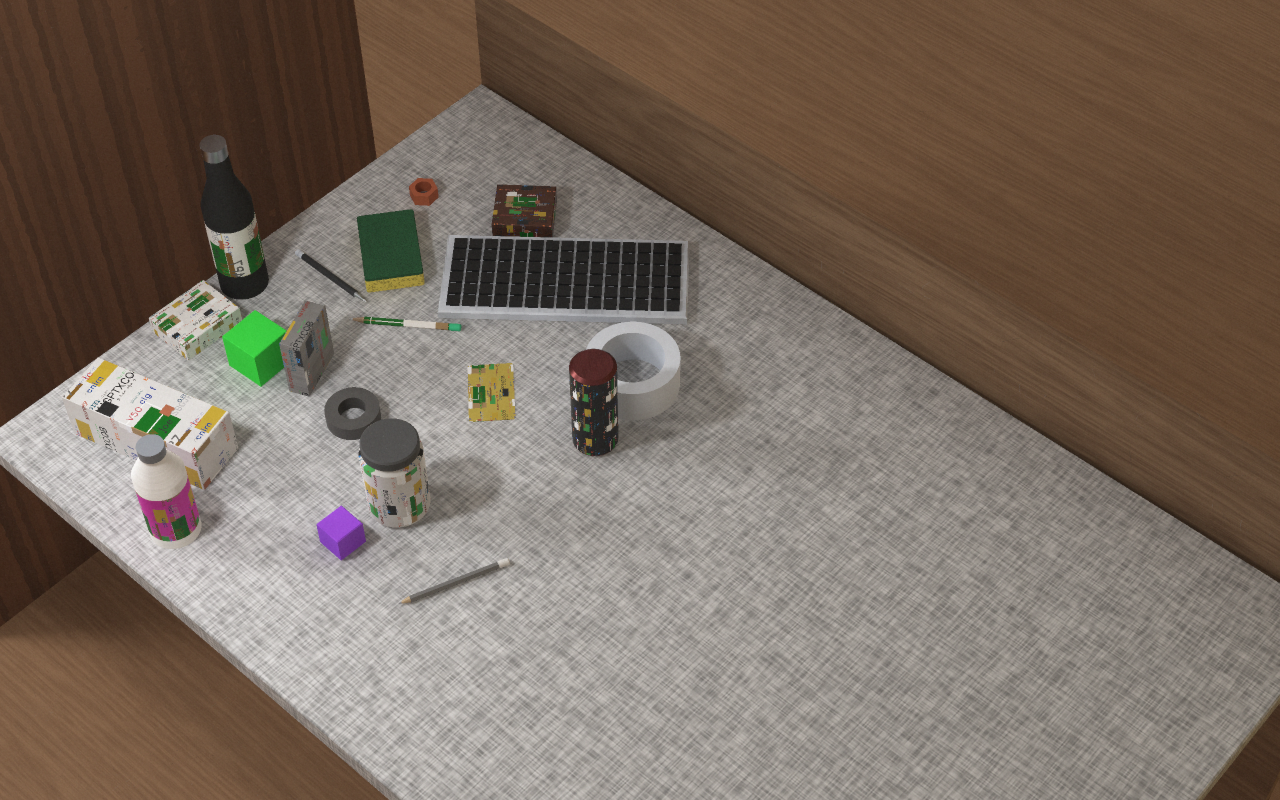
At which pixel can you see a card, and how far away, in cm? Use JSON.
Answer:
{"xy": [491, 392], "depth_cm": 235.1}

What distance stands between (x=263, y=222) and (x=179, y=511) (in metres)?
0.849

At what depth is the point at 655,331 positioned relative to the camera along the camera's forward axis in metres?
2.348

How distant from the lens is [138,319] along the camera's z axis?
2.825 metres

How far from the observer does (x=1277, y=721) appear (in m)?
2.345

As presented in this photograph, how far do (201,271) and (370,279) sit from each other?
536 mm

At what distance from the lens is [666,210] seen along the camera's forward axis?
2.542 m

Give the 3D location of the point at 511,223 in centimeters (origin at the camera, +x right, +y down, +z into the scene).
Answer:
(-16.0, -21.9, 249.1)

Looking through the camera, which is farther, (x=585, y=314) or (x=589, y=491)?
(x=585, y=314)

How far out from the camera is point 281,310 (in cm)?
243.6

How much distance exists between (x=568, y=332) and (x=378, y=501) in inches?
13.97

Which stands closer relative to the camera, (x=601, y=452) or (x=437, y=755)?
(x=437, y=755)

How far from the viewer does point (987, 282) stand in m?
3.384

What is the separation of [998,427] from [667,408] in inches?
15.09

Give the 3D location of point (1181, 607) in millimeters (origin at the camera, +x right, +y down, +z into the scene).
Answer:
(583, 223, 2157)

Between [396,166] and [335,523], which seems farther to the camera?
[396,166]

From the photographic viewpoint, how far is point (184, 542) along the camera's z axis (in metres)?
2.208

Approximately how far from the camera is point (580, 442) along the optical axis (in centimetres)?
227.6
